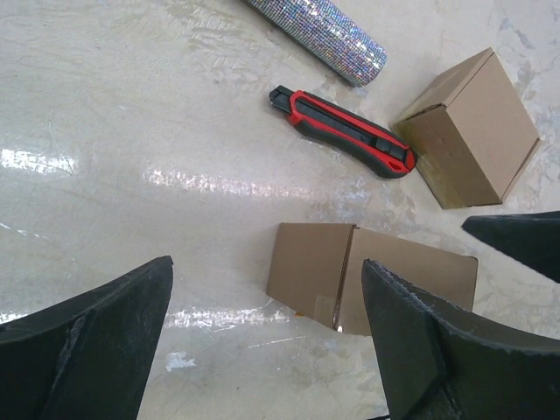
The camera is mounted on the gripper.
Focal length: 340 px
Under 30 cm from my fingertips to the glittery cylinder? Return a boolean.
True
